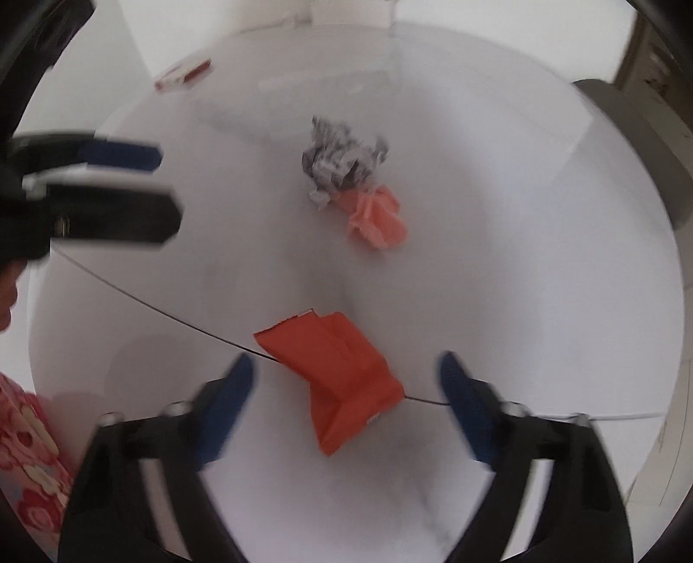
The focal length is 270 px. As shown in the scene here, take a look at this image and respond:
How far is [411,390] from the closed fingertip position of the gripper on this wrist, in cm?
4.6

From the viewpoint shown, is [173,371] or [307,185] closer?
[173,371]

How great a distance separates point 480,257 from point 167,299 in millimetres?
233

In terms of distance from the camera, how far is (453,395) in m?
0.093

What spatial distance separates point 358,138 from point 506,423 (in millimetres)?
242

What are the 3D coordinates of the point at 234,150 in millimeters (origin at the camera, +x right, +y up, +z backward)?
(-112, 137, -229)

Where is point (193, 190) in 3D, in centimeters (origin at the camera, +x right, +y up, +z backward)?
(-14.3, 8.9, -21.2)

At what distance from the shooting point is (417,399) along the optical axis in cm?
14.2

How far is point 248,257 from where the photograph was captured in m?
0.180

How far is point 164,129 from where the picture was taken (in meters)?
0.274

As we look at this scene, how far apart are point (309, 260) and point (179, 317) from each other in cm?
10.5

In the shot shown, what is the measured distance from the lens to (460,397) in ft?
0.290

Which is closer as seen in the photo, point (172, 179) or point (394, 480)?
point (394, 480)

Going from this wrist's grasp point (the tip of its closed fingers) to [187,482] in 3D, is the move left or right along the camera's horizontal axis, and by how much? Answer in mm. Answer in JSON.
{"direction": "left", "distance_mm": 38}

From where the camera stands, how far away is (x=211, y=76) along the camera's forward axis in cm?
33.7

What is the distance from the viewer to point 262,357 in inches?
6.08

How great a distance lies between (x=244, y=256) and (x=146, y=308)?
0.095 m

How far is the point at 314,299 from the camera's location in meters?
0.167

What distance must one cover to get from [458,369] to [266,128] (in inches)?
10.84

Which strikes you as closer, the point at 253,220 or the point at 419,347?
the point at 419,347

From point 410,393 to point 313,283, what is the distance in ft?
0.297

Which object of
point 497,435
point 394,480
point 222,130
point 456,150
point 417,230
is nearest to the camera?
point 497,435

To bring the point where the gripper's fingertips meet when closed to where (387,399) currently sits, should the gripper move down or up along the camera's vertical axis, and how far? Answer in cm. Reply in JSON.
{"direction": "down", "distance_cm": 2.3}

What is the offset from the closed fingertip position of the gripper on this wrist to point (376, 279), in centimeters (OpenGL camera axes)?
(1.9, 4.0, -4.0)

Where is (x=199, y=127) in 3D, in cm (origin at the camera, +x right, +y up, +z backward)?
(-18.5, 20.1, -25.9)

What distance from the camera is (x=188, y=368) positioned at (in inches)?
6.00

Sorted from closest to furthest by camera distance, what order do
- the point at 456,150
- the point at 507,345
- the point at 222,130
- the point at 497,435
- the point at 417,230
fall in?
the point at 497,435
the point at 507,345
the point at 417,230
the point at 456,150
the point at 222,130
